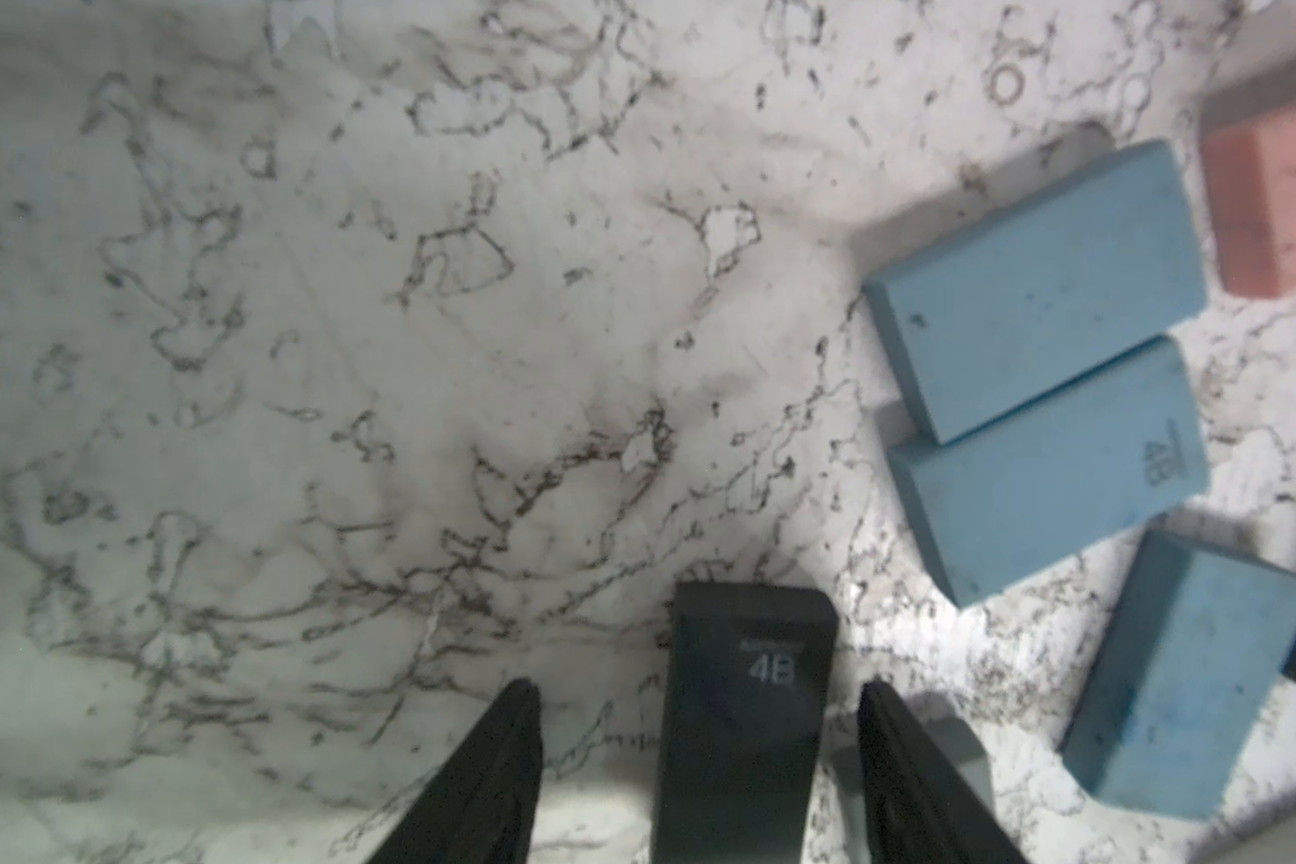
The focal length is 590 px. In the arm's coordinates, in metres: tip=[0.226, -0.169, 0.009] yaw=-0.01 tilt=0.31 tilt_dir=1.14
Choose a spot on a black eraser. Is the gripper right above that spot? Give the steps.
Black eraser: at (742, 753)
Where the gripper would land: (691, 709)
Gap right in the picture ≈ 0.007 m
Gap up in the picture ≈ -0.001 m
Picture right, in the arm's axes = (cos(yaw), sin(yaw)) = (cos(-0.01), sin(-0.01)) = (1.000, -0.010)
Picture up, in the arm's axes = (-sin(yaw), cos(yaw)) = (0.010, 1.000)
Move = gap right × picture right + gap up × picture up = 0.007 × (1.000, -0.010) + (-0.001) × (0.010, 1.000) = (0.007, -0.001) m
New position = tip + move = (0.226, -0.169) + (0.007, -0.001) = (0.233, -0.170) m
Distance to move = √(0.007² + (-0.001)²) = 0.007 m
Lined up (within 0.02 m)? 0.007 < 0.02, so yes
